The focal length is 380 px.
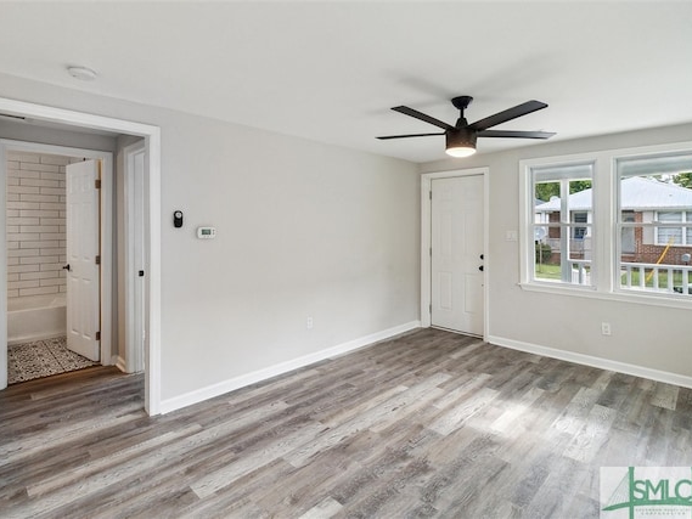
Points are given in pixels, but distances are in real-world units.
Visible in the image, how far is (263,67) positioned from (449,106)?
4.94 feet

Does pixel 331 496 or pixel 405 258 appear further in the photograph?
pixel 405 258

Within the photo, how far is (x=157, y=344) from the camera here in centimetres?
296

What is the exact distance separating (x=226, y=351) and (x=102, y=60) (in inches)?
93.5

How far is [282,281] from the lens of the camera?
384 centimetres

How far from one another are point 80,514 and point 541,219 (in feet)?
15.8

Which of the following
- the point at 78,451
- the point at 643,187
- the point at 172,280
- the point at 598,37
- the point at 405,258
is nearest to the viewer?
the point at 598,37

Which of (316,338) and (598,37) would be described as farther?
(316,338)

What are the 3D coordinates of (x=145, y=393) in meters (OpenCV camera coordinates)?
(-1.64, 1.09, 3.06)

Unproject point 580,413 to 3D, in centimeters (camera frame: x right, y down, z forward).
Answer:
(184, 121, 304)

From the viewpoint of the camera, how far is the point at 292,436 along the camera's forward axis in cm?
266

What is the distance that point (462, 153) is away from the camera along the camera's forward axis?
114 inches

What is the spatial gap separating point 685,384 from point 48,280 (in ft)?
24.7

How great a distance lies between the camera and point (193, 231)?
3.15 metres

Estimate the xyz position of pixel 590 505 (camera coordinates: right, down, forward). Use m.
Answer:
(1.28, 1.29, 2.03)

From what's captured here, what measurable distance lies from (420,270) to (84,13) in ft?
15.3

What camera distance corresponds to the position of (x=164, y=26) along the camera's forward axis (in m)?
1.80

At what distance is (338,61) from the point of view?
220 cm

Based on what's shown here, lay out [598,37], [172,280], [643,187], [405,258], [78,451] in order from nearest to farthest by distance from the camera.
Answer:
1. [598,37]
2. [78,451]
3. [172,280]
4. [643,187]
5. [405,258]

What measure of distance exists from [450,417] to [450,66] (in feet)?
8.13

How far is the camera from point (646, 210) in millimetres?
3865

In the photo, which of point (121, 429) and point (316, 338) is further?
point (316, 338)

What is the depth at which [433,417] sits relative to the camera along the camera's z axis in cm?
296
